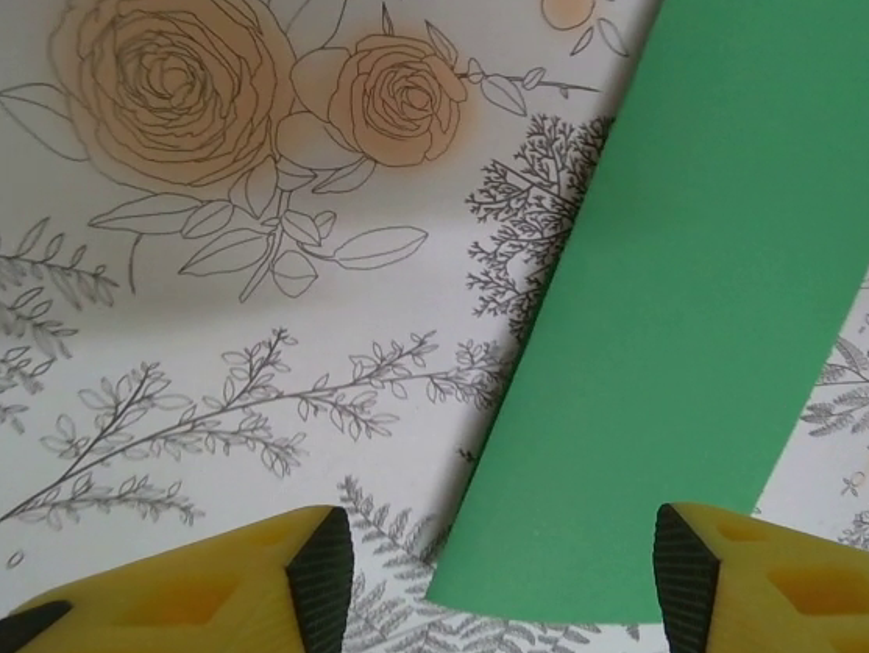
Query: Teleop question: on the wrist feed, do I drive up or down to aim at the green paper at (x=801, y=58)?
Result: up
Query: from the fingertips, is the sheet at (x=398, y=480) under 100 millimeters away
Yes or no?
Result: Yes
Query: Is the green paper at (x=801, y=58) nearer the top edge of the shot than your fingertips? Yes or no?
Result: Yes
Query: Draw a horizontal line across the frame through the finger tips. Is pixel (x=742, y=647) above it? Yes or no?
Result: No
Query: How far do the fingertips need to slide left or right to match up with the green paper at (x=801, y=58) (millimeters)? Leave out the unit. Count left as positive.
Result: -77
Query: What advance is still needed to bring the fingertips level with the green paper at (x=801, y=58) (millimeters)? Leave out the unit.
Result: 97
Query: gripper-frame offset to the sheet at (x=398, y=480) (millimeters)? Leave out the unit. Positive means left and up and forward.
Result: [25, -32, 47]
